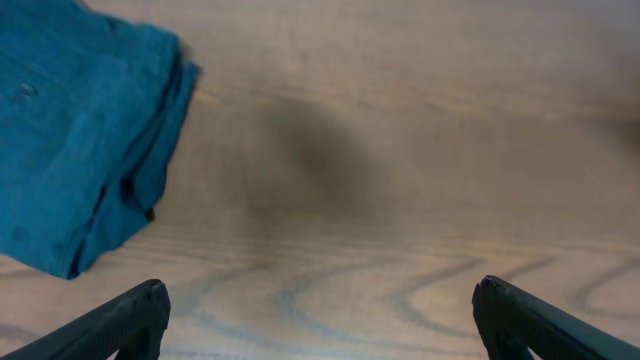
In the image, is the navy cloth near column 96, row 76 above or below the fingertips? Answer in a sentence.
The navy cloth near column 96, row 76 appears above the fingertips in the image.
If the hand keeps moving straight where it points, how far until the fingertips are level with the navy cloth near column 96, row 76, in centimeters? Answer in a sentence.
For the fingertips to be even with the navy cloth near column 96, row 76, the arm must advance 28.3 centimeters.
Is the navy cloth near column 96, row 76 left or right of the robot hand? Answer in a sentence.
With the gripper as reference, the navy cloth near column 96, row 76 sits to the left.
